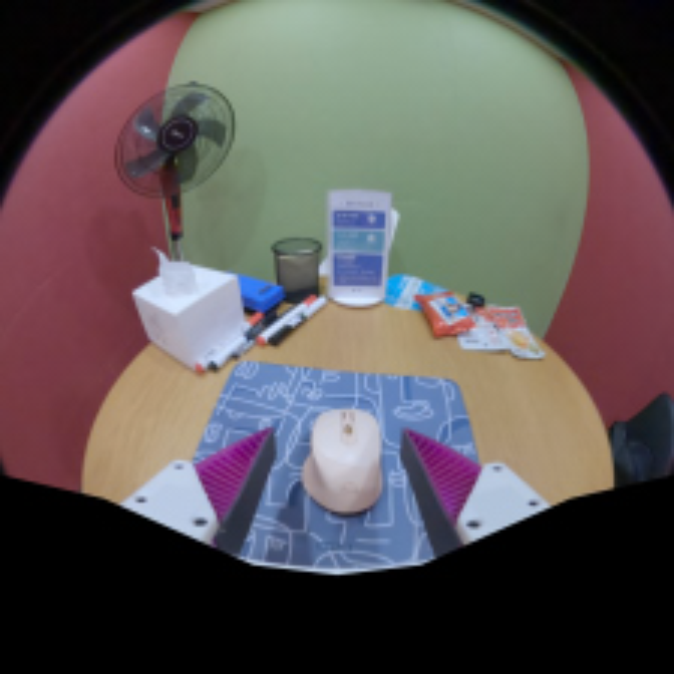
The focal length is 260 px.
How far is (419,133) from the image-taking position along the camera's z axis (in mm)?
832

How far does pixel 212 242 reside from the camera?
4.033 ft

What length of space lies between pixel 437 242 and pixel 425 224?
0.108 metres

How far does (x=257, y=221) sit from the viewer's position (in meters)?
1.156

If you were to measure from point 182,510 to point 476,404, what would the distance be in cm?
33.7

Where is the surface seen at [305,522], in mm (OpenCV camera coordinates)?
(-28, 162, 186)

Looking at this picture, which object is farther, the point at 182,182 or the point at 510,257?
the point at 510,257

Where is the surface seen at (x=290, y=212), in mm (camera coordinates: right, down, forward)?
(-219, -578, 1120)

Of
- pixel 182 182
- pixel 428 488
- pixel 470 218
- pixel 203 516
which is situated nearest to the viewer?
pixel 203 516

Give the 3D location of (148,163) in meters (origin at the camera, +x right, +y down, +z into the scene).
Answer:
(-0.608, -0.555, 0.524)

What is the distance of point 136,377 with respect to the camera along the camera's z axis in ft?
0.992

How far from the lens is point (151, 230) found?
1062mm

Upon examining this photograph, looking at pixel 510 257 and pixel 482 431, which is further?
pixel 510 257

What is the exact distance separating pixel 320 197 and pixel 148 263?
3.183 feet

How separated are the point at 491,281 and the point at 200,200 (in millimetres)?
1587

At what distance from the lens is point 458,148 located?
2.760ft

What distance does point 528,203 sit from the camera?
0.913 meters

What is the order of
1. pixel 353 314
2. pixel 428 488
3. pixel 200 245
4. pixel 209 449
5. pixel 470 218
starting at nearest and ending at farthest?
1. pixel 428 488
2. pixel 209 449
3. pixel 353 314
4. pixel 470 218
5. pixel 200 245

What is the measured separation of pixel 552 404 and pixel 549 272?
1292 millimetres

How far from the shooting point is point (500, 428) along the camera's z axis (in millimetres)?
269

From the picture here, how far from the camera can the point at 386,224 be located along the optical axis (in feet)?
1.313

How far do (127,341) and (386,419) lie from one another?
4.446 feet

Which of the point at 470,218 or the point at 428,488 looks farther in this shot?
the point at 470,218
